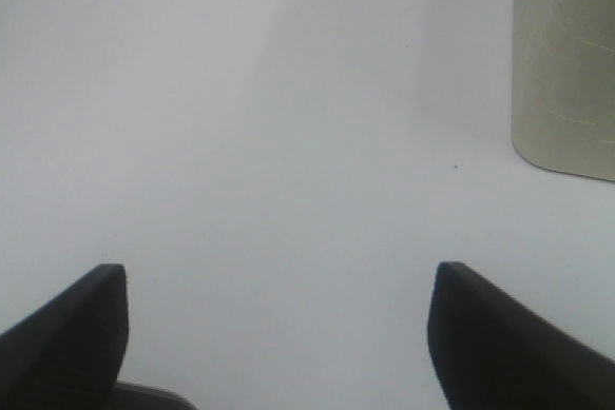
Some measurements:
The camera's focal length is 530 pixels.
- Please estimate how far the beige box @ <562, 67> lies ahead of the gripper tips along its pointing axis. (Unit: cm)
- 26.6 cm
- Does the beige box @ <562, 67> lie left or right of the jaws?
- Right
